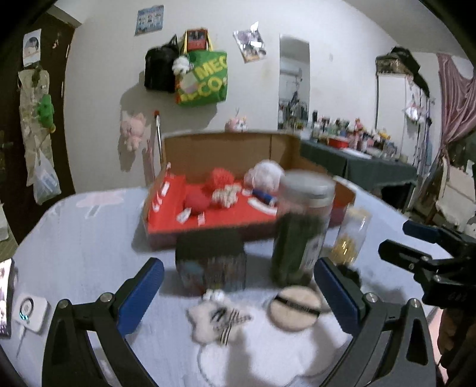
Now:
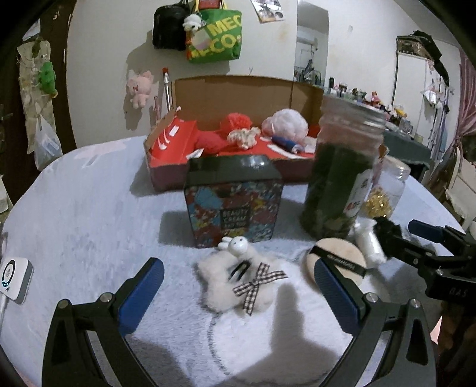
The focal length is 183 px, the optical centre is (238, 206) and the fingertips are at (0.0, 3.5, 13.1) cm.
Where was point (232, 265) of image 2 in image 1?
[213, 311]
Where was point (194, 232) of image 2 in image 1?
[184, 288]
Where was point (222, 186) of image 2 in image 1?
[202, 259]
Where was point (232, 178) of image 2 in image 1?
[208, 254]
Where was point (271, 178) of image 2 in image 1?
[237, 253]
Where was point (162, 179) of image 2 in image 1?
[158, 241]
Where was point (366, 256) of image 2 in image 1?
[322, 300]
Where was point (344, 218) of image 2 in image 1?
[302, 272]
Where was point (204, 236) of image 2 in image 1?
[192, 289]
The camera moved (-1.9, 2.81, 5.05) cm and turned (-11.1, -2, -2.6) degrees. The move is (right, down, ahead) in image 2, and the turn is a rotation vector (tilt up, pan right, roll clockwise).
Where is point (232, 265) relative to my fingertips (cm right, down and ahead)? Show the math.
In image 1: (213, 311)
Lens distortion: too large to triangulate
Depth by eye ≈ 12.6 cm
Right of the camera = (x - centre x) * depth / focal length = (232 - 238) * 12.6 / 183 = -0.4 cm
Down from the camera = (y - centre y) * depth / focal length = (265 - 206) * 12.6 / 183 = 4.1 cm
Offset = (right, down, depth) - fingertips = (-0.4, 4.1, 12.6) - (0.0, 3.5, 13.1) = (-0.4, 0.6, -0.5) cm
Between the fingers? yes
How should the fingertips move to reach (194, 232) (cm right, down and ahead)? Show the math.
In image 1: (184, 288)
Lens distortion: too large to triangulate
Depth by eye ≈ 13.9 cm
Right of the camera ≈ -3.5 cm
Down from the camera ≈ 2.0 cm
Offset = (right, down, depth) - fingertips = (-3.5, 2.0, 13.9) - (0.0, 3.5, 13.1) = (-3.5, -1.5, 0.8) cm
Between the fingers? maybe
